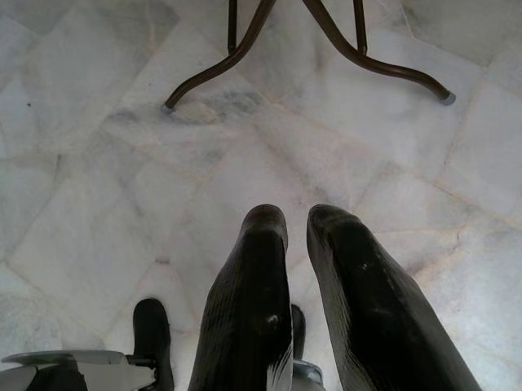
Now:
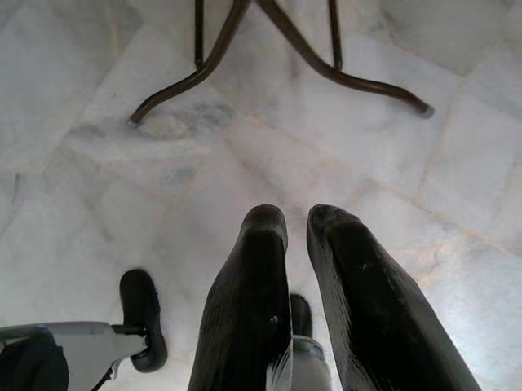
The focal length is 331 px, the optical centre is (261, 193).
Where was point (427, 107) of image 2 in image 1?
[448, 94]
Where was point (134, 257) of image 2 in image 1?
[164, 232]
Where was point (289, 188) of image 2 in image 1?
[313, 170]
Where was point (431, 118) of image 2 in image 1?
[452, 105]
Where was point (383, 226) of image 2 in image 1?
[405, 207]
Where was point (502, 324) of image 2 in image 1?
out of view
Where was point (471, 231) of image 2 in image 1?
[493, 214]
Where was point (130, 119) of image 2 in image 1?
[164, 104]
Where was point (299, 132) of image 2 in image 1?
[323, 118]
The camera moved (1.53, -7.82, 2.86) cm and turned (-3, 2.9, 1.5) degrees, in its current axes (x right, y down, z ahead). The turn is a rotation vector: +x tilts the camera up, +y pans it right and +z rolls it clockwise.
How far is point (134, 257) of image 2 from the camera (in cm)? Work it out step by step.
Same point in image 1: (164, 232)
Lens distortion: small
Corrected for the turn = (164, 232) rotated by (3, -2.9, -1.5) degrees = (147, 218)
Shift in y = 218 - 257 = -39 px
Pixels from centre = 218 - 193 = 25 px
Depth = (focal length × move down - pixels from centre × move ahead) / shift = (331 × (-7.82) - 25 × 2.86) / (-39) = (-2588.42 - 71.5) / (-39) = -2659.92 / (-39) = 68.2 cm
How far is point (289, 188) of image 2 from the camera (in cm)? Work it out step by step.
Same point in image 1: (313, 170)
Lens distortion: small
Corrected for the turn = (313, 170) rotated by (3, -2.9, -1.5) degrees = (295, 152)
Shift in y = 152 - 188 = -36 px
Pixels from centre = 152 - 193 = -41 px
Depth = (focal length × move down - pixels from centre × move ahead) / shift = (331 × (-7.82) - (-41) × 2.86) / (-36) = (-2588.42 - (-117.26)) / (-36) = -2471.16 / (-36) = 68.6 cm
